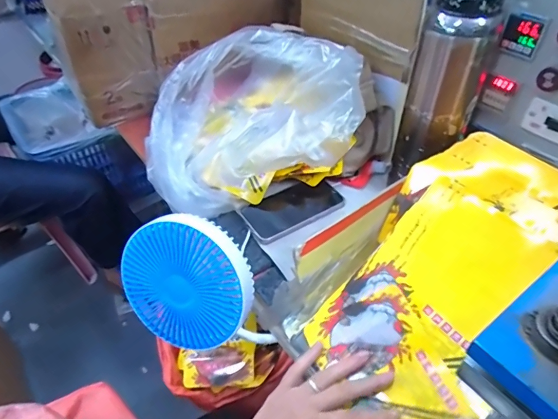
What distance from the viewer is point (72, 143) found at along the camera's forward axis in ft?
3.395

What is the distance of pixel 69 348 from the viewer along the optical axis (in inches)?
58.39

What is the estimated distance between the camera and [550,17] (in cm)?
45.4

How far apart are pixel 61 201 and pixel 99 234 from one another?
1.466 ft

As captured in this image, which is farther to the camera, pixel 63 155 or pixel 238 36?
pixel 63 155

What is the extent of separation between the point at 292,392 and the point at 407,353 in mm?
125

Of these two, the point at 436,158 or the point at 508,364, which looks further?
the point at 436,158

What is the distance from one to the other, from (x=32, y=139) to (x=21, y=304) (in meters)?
0.589

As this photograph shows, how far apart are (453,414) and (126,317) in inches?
44.19

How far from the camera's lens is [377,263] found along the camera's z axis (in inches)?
18.04

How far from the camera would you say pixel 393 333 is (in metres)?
0.420

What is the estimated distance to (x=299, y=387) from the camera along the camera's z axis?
0.393 m

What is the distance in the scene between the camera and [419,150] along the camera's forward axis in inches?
22.79

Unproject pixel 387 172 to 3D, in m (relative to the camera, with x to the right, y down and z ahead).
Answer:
(0.183, -0.062, 0.670)

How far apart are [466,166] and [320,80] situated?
225 mm

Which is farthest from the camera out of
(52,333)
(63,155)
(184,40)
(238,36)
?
(52,333)

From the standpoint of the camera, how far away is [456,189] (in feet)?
1.605

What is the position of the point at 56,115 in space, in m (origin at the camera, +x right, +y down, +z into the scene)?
(-0.728, -0.306, 1.290)

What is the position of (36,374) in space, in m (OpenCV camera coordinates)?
(-0.889, 0.604, 1.447)

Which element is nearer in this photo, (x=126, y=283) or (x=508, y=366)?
(x=508, y=366)

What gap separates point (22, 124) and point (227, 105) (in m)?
0.937

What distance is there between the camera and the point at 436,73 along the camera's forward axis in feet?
1.683

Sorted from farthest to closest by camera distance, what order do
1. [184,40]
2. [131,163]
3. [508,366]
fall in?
[131,163] → [184,40] → [508,366]
